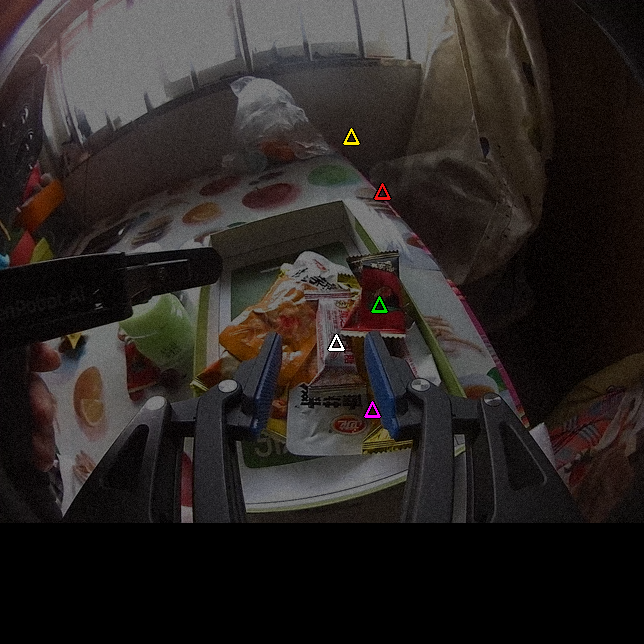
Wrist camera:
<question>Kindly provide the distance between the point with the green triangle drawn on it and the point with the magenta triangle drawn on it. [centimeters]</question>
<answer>6.6 centimetres.</answer>
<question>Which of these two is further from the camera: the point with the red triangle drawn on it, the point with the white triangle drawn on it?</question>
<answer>The point with the red triangle drawn on it.</answer>
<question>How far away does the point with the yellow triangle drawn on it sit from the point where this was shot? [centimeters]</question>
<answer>56.9 centimetres.</answer>
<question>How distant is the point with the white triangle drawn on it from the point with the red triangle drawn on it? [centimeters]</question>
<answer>52.5 centimetres.</answer>
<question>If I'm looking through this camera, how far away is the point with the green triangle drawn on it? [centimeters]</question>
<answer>14.7 centimetres.</answer>
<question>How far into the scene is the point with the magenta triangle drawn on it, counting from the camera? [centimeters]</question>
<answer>13.3 centimetres.</answer>
